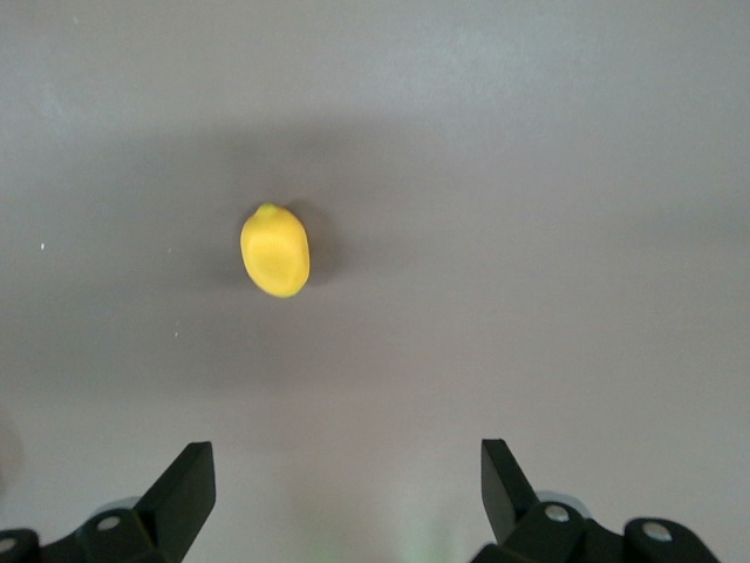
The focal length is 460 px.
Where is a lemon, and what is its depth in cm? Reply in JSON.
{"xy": [274, 249], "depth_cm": 41.4}
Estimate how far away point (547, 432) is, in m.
0.56
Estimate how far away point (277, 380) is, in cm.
53.0
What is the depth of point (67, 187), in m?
0.45
